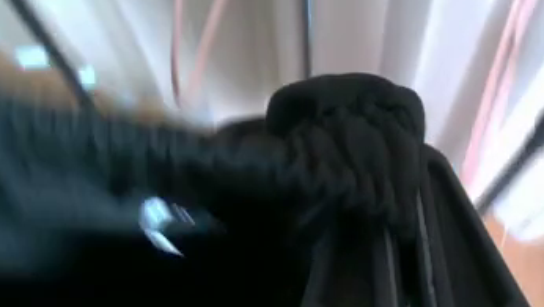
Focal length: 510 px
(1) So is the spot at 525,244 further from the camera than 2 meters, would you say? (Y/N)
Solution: N
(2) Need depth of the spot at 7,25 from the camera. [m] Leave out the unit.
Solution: 1.45
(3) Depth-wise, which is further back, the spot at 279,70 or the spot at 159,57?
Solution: spot at 159,57
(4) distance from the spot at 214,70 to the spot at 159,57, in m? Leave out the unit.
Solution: 0.17
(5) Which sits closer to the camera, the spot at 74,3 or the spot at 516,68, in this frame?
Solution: spot at 516,68
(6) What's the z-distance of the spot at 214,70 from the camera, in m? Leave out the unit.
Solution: 1.11
